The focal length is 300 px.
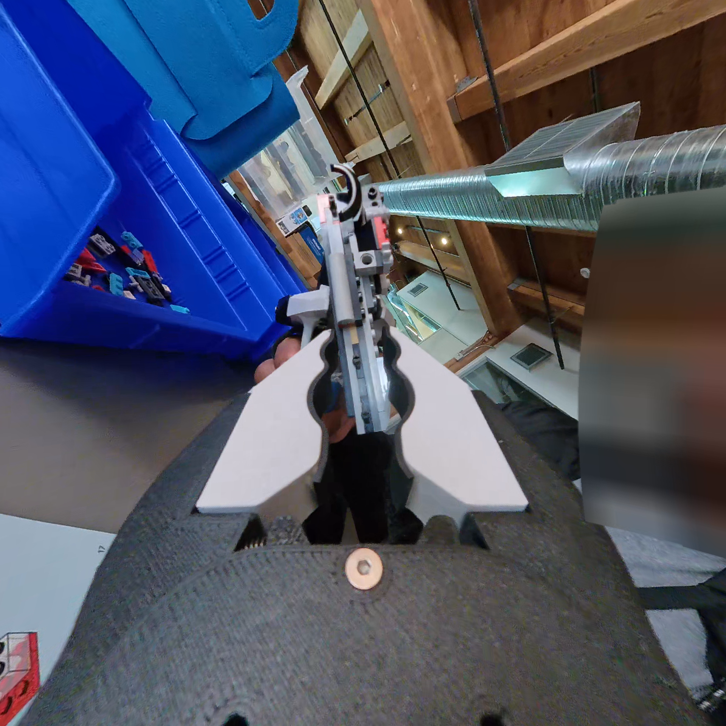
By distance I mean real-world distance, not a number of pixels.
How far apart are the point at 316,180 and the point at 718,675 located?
1.832 meters

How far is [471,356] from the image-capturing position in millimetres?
4999

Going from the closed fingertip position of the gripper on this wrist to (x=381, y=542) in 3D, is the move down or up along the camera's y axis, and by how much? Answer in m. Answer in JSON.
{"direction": "down", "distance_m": 0.236}

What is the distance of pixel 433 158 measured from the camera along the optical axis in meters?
3.484

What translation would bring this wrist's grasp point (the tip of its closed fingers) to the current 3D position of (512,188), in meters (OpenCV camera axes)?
(1.044, -1.206, 1.981)

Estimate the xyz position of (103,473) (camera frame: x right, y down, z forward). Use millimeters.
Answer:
(-128, 55, 150)

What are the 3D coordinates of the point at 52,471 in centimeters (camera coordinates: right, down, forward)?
(-13.4, 4.7, 13.2)

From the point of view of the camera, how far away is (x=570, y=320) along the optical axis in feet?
12.107

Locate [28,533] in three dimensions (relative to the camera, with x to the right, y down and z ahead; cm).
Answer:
(-12.2, 6.2, 11.1)

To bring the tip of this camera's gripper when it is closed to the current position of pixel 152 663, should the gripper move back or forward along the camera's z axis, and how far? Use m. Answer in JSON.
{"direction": "back", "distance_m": 0.111}

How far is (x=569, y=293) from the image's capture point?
12.370 ft

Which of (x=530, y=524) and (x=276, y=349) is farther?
(x=276, y=349)

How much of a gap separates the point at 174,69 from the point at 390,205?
15.726 feet

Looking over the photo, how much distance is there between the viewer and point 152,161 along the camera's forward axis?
0.324 meters

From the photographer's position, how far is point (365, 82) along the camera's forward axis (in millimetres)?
4871

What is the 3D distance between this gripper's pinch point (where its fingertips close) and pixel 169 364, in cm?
19.0

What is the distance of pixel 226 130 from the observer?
0.424 meters

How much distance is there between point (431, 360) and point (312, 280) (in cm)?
163.9

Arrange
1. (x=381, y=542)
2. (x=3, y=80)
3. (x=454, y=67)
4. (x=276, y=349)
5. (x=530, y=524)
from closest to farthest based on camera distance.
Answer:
(x=530, y=524) → (x=3, y=80) → (x=276, y=349) → (x=381, y=542) → (x=454, y=67)

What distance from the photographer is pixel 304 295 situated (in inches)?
7.16

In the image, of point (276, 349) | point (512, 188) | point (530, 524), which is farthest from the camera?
point (512, 188)

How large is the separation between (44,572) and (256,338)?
0.227 metres

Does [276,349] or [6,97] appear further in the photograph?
[276,349]

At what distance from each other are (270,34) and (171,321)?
1.408 ft

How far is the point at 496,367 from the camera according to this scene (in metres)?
4.720

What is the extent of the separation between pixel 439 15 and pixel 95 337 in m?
4.396
